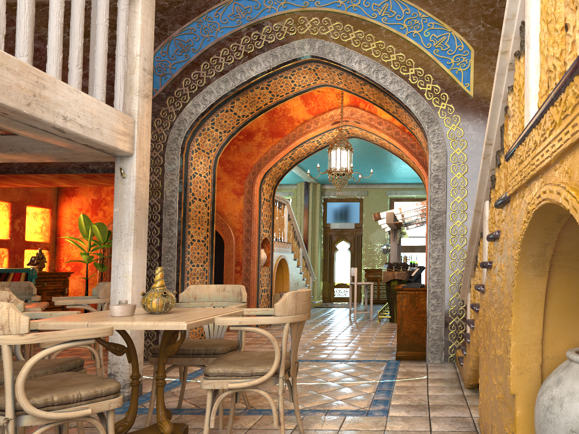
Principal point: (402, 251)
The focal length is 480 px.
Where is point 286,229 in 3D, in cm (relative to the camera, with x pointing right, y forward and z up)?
(-314, 1269, 57)

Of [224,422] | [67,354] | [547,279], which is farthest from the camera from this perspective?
[67,354]

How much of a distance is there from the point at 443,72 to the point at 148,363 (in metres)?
5.80

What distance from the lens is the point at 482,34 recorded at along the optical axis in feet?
22.7

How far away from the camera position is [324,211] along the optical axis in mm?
18129

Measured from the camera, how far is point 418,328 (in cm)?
691

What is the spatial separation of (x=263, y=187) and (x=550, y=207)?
9448mm

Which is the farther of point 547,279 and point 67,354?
point 67,354

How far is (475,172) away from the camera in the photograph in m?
6.87

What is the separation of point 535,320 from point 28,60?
13.4 feet

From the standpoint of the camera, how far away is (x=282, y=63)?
701 centimetres

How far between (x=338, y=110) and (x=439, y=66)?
3612mm

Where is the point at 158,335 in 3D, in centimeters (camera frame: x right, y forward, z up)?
(-355, 696, -122)

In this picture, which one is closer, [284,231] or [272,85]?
[272,85]

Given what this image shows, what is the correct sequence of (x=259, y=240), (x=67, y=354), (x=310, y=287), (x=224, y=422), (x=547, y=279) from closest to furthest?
(x=547, y=279) < (x=224, y=422) < (x=67, y=354) < (x=259, y=240) < (x=310, y=287)

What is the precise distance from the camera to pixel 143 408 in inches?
180

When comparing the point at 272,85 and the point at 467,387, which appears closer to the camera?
the point at 467,387

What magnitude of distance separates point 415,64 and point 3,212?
8.39 meters

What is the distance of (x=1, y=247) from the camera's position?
29.6 ft

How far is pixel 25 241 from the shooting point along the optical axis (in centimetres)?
956

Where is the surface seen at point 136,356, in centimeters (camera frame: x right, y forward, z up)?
(-190, 343, -75)

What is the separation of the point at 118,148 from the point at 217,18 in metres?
3.45

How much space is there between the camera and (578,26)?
1.75 metres
